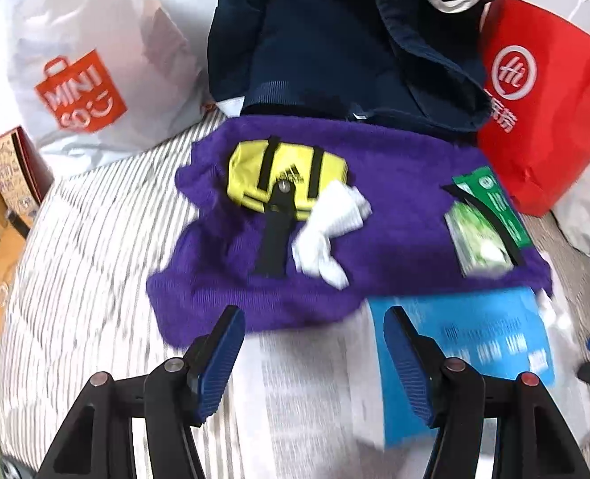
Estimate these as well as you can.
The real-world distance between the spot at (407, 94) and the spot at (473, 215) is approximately 18.7 cm.
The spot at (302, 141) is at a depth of 28.7 cm.
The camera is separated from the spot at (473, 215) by 23.5 cm.
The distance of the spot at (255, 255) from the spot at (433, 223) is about 18.1 cm.
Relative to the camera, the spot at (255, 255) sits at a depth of 21.9 cm.
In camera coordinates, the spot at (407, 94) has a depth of 30.5 cm.
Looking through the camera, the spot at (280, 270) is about 21.1 cm away.
